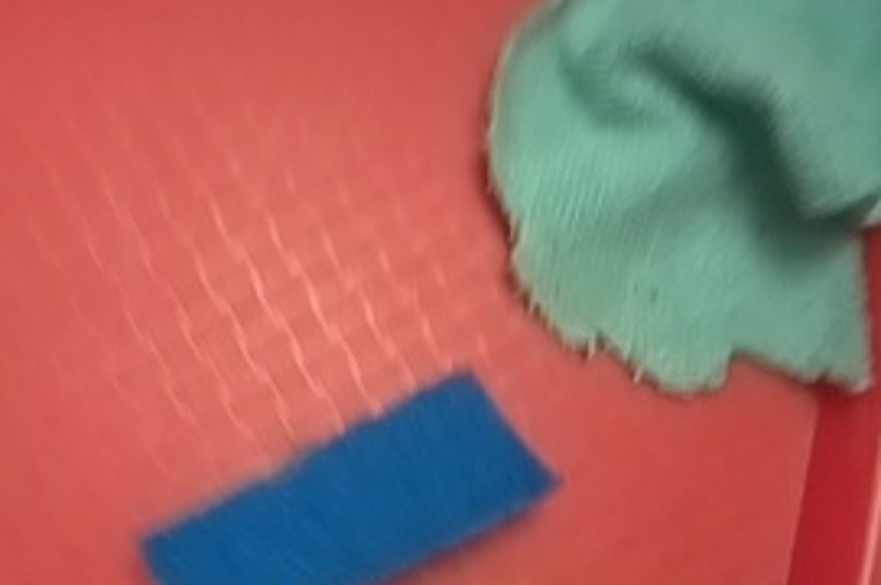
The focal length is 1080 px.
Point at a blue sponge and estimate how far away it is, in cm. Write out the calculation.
Location: (433, 472)
Endpoints: (312, 449), (382, 581)
Size in pixels = √((382 − 312)² + (581 − 449)²) = 149 px
Real size ≈ 2.6 cm
Distance = focal length × real size ÷ size in pixels = 1080 × 2.6 ÷ 149 = 18.8 cm
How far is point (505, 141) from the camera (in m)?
0.21
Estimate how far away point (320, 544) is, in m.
0.18
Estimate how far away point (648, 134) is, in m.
0.21
